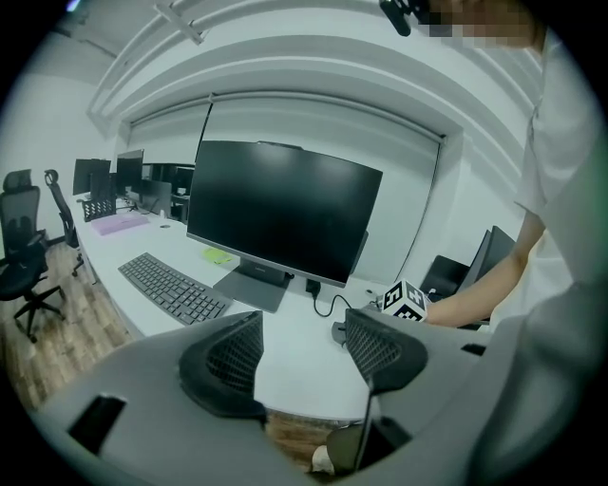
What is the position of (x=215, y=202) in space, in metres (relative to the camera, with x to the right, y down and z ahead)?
(-0.262, -0.118, 0.371)

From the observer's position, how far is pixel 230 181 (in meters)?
0.35

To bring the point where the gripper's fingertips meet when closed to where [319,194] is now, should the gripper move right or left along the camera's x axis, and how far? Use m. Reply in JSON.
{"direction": "right", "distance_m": 0.028}

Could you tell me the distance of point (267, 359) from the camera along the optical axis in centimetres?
24.8

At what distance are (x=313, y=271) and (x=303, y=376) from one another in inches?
9.80

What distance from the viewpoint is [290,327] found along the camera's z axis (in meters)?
0.35

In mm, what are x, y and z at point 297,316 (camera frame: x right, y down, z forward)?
(-21, 215, 391)

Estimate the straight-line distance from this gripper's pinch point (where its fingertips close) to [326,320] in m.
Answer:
0.35

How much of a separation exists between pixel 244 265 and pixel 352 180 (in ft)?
1.44

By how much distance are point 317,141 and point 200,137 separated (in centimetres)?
94.3

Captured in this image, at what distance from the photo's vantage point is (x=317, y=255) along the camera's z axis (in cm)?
37.3

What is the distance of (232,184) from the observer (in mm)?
354

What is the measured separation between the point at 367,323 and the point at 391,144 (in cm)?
105.4

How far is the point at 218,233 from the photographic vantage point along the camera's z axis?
392mm

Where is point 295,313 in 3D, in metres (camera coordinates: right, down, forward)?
(-0.027, 0.211, 0.400)

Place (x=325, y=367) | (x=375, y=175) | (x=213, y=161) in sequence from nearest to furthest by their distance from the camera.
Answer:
1. (x=325, y=367)
2. (x=375, y=175)
3. (x=213, y=161)

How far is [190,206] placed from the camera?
0.38 metres

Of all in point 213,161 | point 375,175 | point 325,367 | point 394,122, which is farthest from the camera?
point 394,122

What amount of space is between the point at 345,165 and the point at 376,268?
0.84m

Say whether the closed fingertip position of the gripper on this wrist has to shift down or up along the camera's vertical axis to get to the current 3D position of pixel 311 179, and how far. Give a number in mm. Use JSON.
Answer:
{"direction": "up", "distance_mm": 207}

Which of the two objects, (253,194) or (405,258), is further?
(405,258)

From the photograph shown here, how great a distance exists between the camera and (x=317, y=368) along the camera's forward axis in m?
0.25

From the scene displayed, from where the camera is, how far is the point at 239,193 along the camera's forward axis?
0.36 meters

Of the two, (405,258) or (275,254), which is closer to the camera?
(275,254)

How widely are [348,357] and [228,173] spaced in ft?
1.89

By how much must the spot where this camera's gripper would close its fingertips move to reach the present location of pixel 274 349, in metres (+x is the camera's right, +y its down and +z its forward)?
(-0.077, 0.187, 0.164)

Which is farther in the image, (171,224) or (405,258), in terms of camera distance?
(405,258)
